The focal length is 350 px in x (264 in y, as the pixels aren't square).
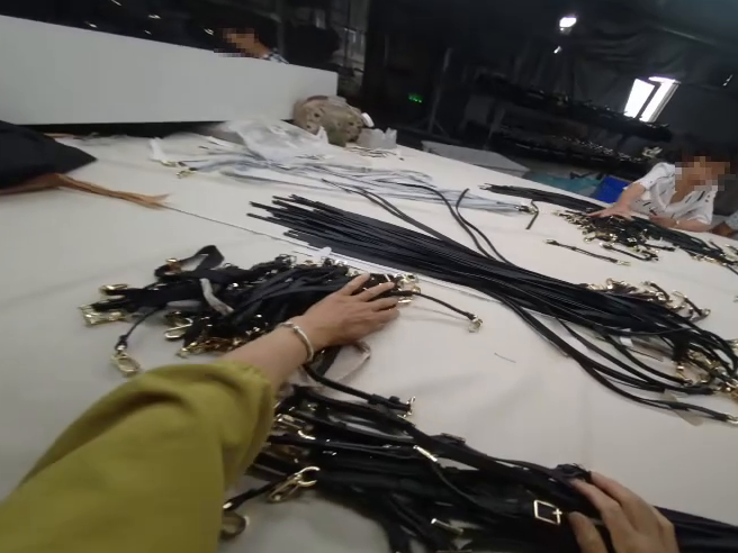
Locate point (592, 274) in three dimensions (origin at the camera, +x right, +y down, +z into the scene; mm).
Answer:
(554, -8, 760)

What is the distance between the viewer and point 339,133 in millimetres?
1601

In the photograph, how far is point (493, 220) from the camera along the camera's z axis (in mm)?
1012

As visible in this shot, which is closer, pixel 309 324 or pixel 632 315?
pixel 309 324

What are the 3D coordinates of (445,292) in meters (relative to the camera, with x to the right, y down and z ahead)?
(0.139, 0.041, 0.634)

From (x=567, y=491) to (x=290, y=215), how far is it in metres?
0.833

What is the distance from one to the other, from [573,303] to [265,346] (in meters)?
0.538

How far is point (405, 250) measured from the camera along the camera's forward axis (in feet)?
2.555

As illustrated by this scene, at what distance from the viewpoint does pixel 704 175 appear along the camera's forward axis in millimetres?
1144

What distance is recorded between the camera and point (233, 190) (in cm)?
97.8

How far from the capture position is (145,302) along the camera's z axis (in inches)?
22.23

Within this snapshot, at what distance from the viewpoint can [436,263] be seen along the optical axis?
730mm

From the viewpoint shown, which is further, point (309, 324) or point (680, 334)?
point (680, 334)

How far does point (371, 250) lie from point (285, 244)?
0.535ft

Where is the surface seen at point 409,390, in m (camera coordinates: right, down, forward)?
(0.051, 0.192, 0.442)

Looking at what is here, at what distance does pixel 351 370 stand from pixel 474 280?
337 mm

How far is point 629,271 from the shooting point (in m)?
0.804

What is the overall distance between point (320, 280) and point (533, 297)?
0.391 metres

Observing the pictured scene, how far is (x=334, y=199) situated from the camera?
1011 mm

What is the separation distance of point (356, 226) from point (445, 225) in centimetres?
23.6
